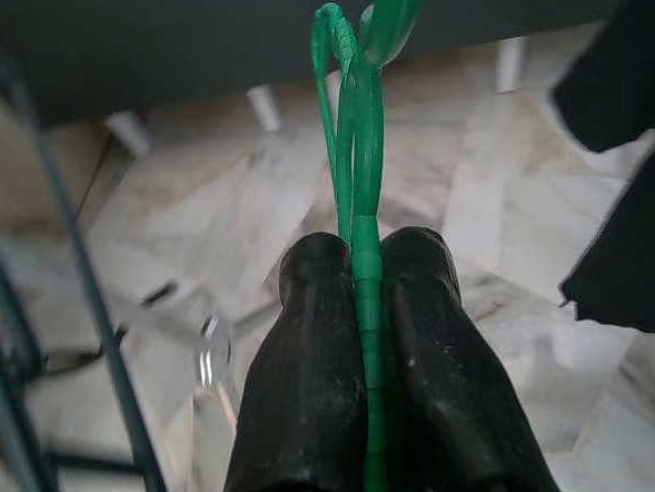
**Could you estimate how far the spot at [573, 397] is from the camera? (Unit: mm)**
698 mm

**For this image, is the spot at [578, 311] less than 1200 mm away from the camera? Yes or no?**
yes

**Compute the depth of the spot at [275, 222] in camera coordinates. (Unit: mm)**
1018 mm

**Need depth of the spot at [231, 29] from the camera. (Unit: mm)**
844 mm

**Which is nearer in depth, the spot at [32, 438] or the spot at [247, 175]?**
the spot at [32, 438]

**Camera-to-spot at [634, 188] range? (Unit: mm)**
402 mm

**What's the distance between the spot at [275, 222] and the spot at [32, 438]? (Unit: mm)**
797 mm

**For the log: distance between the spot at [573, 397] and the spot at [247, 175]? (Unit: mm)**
833 mm

